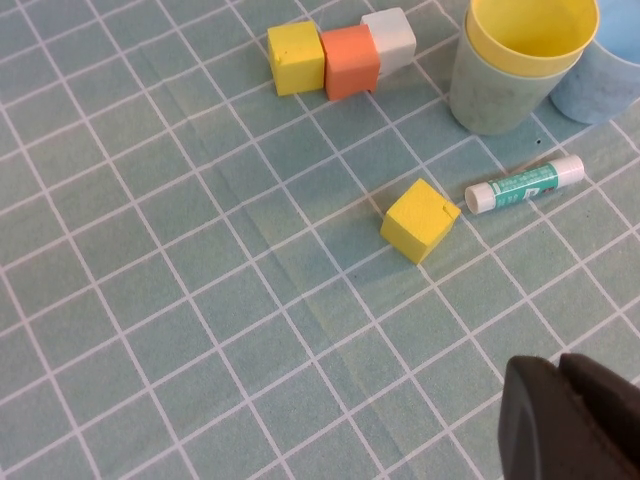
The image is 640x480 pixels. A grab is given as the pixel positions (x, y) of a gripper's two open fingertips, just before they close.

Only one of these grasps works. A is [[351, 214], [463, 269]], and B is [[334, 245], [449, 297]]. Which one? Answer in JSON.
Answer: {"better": "A", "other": "slips"}

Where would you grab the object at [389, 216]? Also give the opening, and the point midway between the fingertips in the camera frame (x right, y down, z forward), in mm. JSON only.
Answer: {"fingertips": [[384, 201], [448, 256]], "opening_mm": 58, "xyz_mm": [64, -13, 413]}

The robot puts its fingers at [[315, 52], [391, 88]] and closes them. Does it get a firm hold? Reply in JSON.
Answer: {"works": false, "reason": "finger_hits_object"}

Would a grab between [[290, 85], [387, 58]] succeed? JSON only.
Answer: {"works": false, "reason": "finger_hits_object"}

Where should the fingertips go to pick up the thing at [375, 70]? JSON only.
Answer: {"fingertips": [[319, 111], [321, 30]]}

